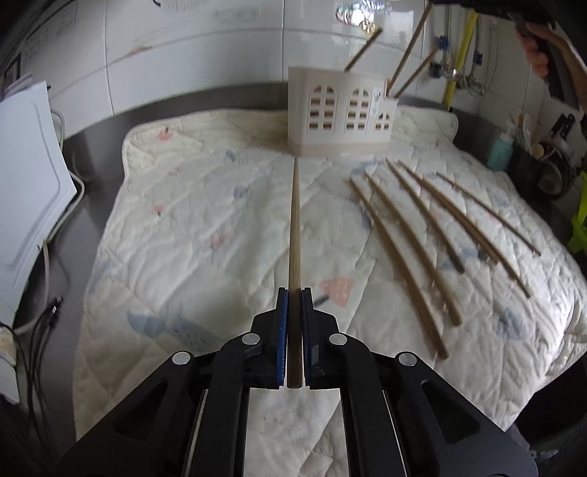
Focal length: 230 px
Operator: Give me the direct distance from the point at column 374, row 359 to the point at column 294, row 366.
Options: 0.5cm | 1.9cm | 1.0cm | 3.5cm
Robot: 3.5cm
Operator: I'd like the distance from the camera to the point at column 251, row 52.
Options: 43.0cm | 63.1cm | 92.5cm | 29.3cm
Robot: 29.3cm
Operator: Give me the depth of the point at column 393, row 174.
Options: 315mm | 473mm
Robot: 315mm
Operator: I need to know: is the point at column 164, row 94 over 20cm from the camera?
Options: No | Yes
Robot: Yes
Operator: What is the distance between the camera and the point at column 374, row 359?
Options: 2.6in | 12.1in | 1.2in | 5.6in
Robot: 2.6in
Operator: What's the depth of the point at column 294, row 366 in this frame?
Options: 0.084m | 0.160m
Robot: 0.084m
